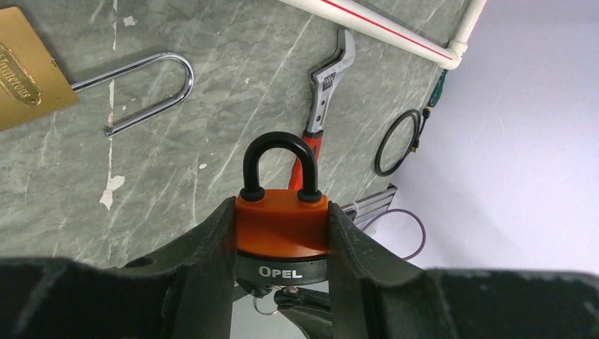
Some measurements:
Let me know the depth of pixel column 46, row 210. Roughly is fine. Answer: 223 mm
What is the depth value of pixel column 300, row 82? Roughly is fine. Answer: 343 mm
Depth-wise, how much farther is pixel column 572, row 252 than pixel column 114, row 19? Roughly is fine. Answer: 358 mm
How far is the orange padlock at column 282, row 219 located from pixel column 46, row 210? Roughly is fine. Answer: 201 mm
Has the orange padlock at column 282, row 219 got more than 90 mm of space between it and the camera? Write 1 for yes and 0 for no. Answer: 1
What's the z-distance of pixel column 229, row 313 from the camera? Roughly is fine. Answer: 102 mm
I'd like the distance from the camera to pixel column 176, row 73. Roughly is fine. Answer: 240 mm
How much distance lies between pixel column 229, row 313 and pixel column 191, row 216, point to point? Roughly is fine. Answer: 246 mm
